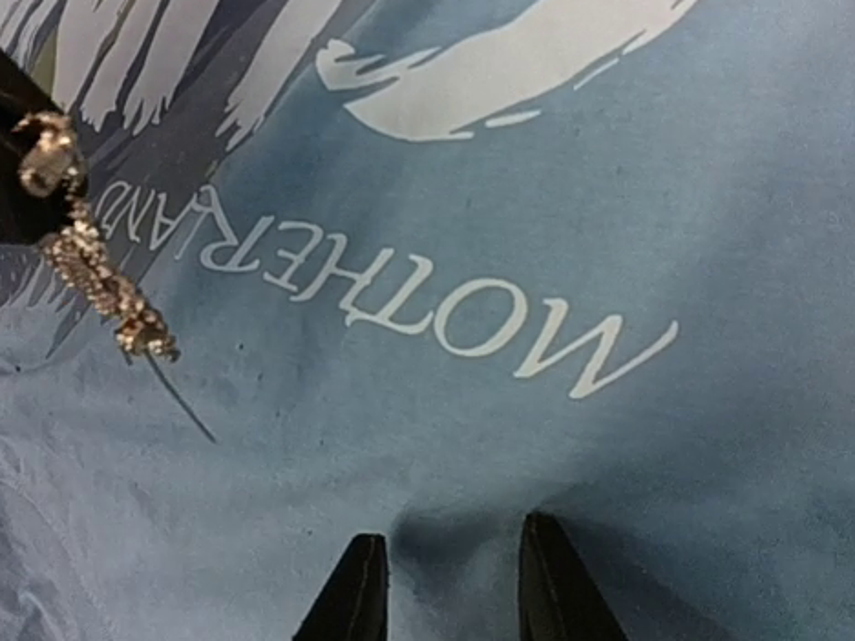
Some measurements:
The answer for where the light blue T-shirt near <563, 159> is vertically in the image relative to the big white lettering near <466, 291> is up.
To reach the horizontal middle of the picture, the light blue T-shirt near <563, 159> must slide left.
